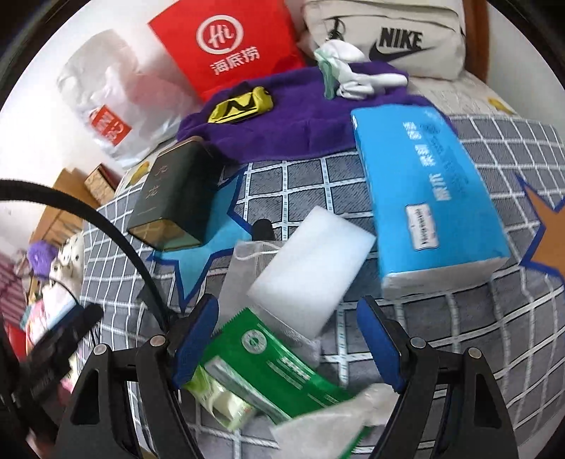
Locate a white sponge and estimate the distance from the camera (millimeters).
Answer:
[310,268], 136 millimeters

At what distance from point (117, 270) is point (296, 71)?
442mm

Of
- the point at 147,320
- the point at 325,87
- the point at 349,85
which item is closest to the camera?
the point at 147,320

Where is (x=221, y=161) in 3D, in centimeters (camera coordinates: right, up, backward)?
(-8.4, 9.9, -25.3)

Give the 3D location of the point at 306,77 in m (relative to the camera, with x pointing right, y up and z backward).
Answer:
(0.033, 0.283, -0.300)

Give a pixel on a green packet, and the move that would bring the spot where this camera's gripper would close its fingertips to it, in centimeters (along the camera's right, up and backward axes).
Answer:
(268,367), offset (-1.3, -4.5, 0.9)

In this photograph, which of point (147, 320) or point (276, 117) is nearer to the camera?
point (147, 320)

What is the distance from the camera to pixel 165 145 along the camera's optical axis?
0.390 meters

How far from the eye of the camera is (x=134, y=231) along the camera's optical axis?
191mm

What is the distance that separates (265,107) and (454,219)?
30.1cm

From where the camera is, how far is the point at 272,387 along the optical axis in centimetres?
11.3

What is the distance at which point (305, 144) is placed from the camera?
21.2cm

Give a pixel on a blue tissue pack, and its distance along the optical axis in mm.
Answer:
[431,197], 104 mm

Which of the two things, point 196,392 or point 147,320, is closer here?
point 196,392

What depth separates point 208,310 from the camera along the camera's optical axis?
0.094m

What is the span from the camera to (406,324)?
0.410 ft

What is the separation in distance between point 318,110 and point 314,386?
0.289 meters

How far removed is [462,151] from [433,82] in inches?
11.62

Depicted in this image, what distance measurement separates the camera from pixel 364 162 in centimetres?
14.0

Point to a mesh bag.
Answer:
[244,268]

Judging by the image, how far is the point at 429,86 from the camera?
0.794 ft
